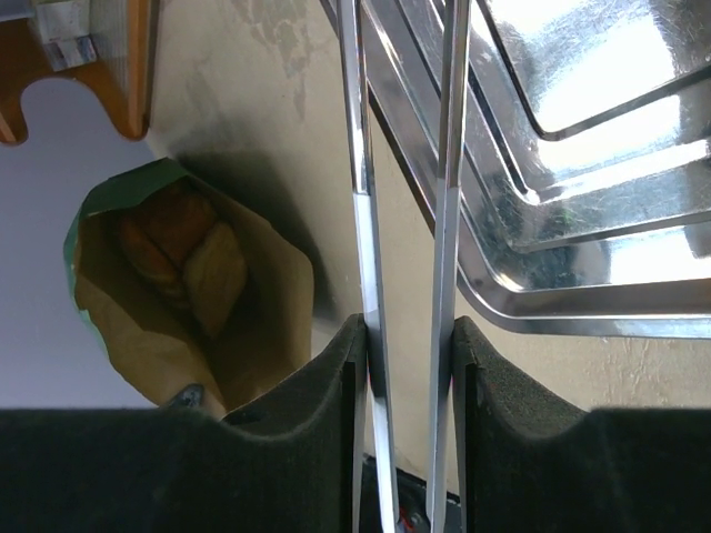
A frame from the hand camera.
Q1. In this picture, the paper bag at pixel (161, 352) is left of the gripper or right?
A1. Left

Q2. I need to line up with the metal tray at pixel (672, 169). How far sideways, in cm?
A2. 8.8 centimeters to the right

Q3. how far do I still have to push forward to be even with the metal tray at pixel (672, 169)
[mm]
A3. 47 millimeters

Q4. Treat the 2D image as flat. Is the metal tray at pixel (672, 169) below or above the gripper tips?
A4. Above

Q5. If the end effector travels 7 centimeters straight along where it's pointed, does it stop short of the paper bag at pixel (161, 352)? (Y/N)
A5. Y

